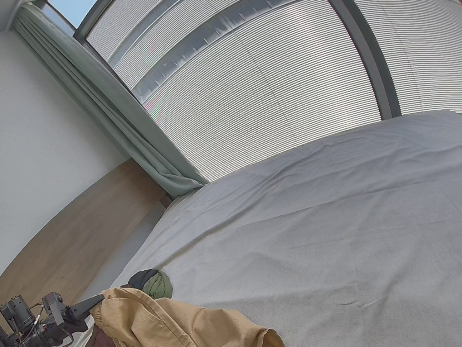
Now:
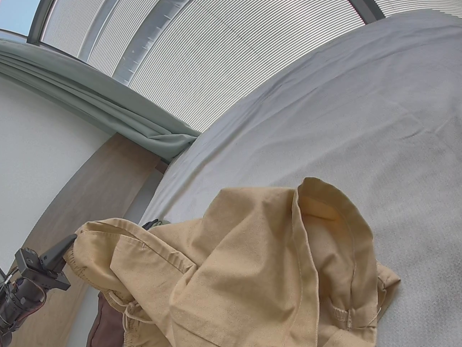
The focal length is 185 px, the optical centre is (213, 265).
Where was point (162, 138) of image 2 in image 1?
[172, 177]
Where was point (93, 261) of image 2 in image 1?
[120, 325]
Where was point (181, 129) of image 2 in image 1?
[190, 173]
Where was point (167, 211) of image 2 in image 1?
[167, 263]
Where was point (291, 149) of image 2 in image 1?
[273, 271]
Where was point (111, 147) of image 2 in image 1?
[123, 172]
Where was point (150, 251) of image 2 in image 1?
[166, 328]
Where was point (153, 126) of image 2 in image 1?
[166, 164]
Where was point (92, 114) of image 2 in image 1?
[113, 135]
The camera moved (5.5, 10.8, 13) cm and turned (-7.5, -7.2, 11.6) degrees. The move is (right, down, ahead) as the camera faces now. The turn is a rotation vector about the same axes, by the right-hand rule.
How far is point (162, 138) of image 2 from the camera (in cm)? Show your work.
In image 1: (172, 177)
Lens distortion: too large to triangulate
Depth ≈ 103.5 cm
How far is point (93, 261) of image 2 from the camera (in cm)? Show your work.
In image 1: (120, 325)
Lens distortion: too large to triangulate
Depth ≈ 23.9 cm
